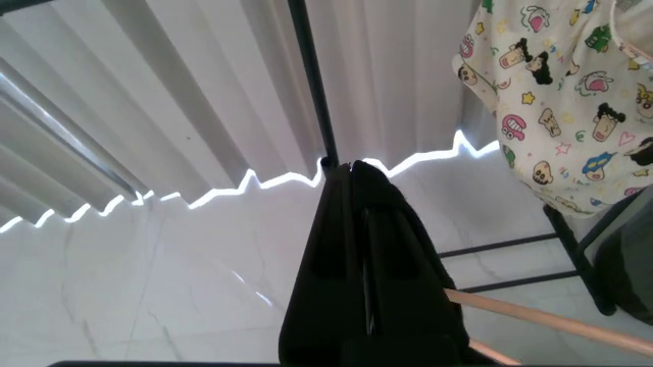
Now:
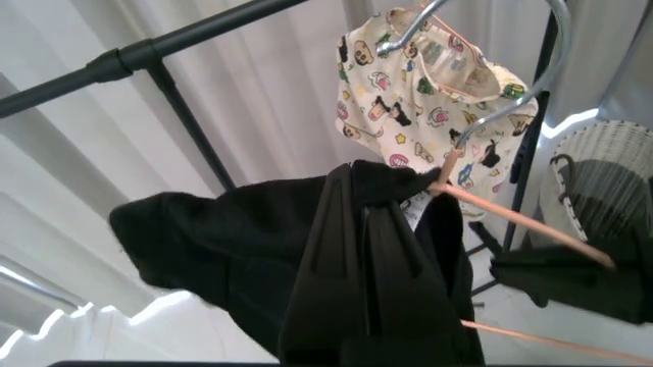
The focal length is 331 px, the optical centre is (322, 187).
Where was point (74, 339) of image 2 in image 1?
[132, 223]
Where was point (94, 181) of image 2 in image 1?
[170, 78]
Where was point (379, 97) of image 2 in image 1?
[523, 40]
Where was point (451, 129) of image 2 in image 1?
[604, 104]
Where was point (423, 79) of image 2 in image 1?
[602, 28]
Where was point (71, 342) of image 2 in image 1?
[130, 224]
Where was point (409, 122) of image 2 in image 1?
[549, 81]
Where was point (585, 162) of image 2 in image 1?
out of view
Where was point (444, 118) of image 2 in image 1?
[602, 87]
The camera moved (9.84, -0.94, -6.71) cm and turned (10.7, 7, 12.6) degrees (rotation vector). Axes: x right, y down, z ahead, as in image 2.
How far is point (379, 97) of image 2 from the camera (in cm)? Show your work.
Match in image 1: (523, 40)
Lens distortion: small
Without the rotation = (523, 40) rotated by (-10.7, -7, -12.6) degrees = (435, 84)
Shift in x = 435 - 379 = 56 px
Pixels from centre = 435 - 322 = 113 px
Depth = (focal length × move right - pixels from centre × move ahead) / shift = (331 × 9.84 - 113 × (-6.71)) / 56 = (3257.04 - (-758.23)) / 56 = 4015.27 / 56 = 71.7 cm
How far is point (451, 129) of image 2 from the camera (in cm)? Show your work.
Match in image 1: (604, 104)
Lens distortion: too large to triangulate
Depth ≈ 65.6 cm
